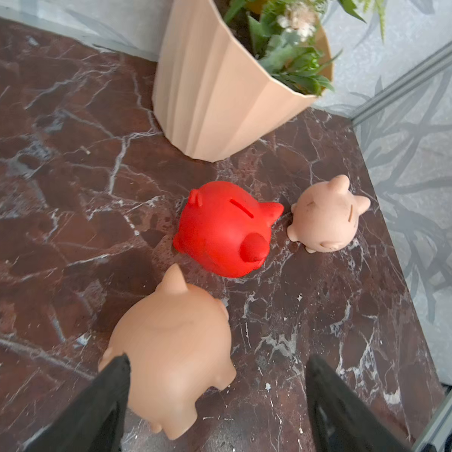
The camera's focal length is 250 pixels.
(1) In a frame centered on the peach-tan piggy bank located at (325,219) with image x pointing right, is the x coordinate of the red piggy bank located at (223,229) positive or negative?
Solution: negative
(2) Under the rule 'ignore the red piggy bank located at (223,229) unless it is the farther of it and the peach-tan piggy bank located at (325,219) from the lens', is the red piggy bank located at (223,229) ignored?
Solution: yes
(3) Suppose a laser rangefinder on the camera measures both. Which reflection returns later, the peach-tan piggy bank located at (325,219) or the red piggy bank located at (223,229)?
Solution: the peach-tan piggy bank
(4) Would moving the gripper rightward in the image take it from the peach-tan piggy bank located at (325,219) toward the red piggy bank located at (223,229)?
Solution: no
